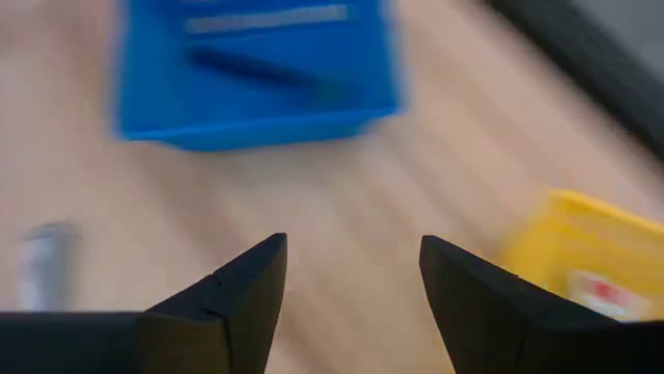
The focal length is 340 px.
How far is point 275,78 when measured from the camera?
0.24m

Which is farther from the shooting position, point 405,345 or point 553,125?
point 553,125

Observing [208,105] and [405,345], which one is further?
[208,105]

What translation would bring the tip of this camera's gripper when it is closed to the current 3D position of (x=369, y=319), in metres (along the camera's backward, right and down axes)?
(-0.096, 0.014, 0.062)

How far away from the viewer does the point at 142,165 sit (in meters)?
0.23

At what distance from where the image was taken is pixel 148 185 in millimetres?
228

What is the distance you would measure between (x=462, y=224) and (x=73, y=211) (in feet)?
0.85

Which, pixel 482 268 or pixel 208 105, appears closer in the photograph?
pixel 482 268

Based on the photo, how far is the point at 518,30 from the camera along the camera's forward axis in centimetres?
24.9

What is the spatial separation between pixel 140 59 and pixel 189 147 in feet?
0.18

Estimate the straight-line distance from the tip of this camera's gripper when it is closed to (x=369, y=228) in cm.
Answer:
11.0

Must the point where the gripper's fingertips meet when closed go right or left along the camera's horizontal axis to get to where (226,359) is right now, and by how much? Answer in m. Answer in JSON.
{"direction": "left", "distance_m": 0.029}

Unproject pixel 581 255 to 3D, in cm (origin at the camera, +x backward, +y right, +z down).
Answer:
(-19.4, 14.7, 3.9)

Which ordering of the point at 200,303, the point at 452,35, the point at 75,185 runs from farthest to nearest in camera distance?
the point at 452,35 > the point at 75,185 > the point at 200,303

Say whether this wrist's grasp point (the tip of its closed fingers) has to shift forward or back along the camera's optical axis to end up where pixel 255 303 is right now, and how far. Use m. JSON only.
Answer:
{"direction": "back", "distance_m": 0.036}

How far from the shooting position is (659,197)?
0.715 feet

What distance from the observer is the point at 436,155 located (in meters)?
0.23

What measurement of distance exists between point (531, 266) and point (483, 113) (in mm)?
114

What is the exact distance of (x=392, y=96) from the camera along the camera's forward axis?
0.588 feet

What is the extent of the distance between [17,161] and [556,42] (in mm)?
389

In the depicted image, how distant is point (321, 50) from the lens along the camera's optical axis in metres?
0.24

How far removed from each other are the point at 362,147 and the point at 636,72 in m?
0.19

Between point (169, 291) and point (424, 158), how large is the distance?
0.19 meters

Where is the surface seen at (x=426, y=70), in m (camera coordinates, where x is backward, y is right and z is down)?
(-0.243, 0.071, -0.085)

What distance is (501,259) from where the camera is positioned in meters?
0.21

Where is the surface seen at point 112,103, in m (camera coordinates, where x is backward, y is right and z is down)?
(-0.243, -0.158, -0.062)

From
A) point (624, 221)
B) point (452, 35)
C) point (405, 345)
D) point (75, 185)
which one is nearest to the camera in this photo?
point (624, 221)
